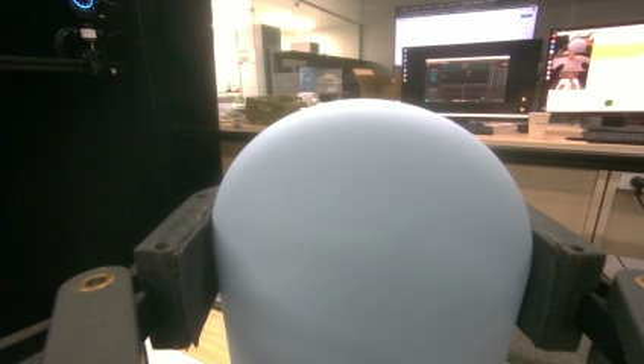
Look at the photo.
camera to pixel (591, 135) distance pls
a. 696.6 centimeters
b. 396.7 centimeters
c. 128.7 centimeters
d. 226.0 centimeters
c
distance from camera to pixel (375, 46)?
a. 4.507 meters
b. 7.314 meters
a
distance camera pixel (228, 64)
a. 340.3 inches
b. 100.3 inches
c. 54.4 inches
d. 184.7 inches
d
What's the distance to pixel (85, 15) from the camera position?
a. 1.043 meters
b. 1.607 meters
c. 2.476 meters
a
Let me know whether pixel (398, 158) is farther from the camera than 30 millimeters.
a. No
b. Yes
b
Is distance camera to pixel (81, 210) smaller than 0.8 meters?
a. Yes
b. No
b
